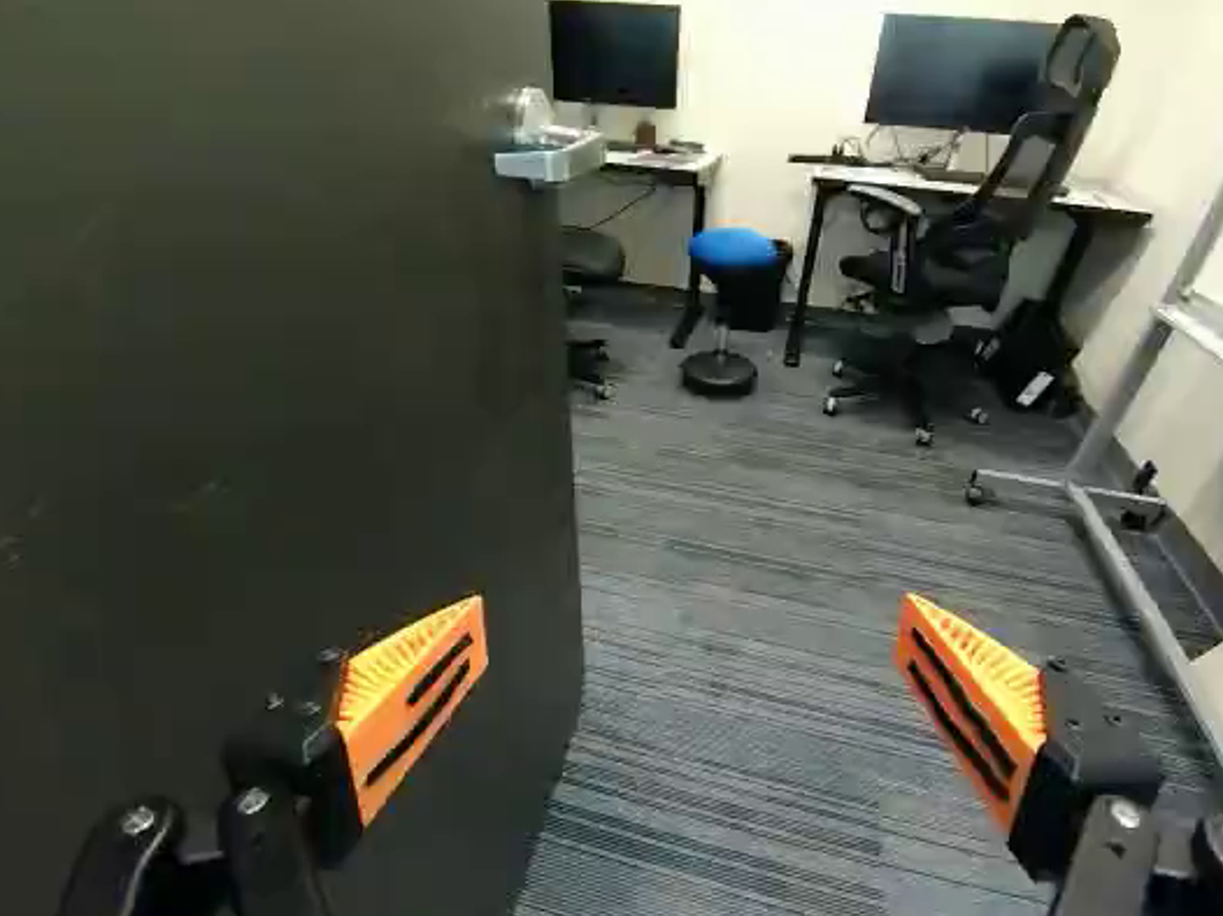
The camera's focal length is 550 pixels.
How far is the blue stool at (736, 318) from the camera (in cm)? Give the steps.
Physical size: about 59.7 cm
Opposite edges: (732, 393), (741, 228)
Size in pixels = sqrt((741 - 732)^2 + (393 - 228)^2) = 165 px
Depth = focal length * physical size / size in pixels = 550 * 59.7 / 165 = 199.0 cm
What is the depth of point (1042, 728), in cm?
11.8
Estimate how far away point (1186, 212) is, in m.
1.80
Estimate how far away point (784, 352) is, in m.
2.60
